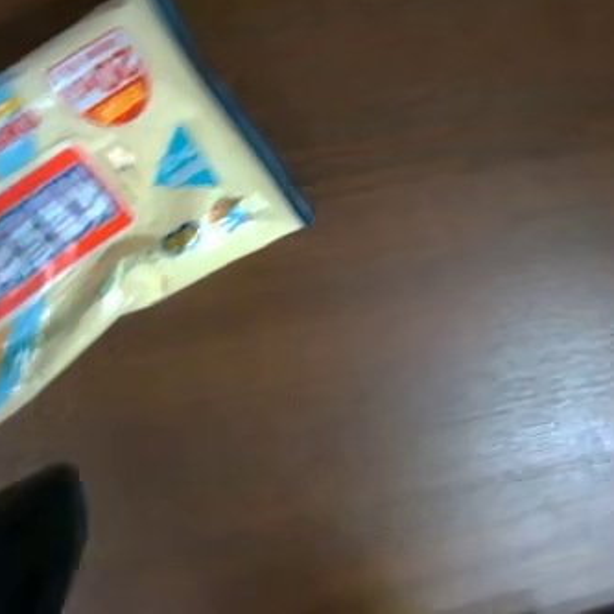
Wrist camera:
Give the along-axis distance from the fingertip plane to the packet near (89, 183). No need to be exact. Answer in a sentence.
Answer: The forward distance from the fingertips along the approach axis to the packet near (89, 183) is 19 centimeters.
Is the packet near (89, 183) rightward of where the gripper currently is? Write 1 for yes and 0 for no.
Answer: 0
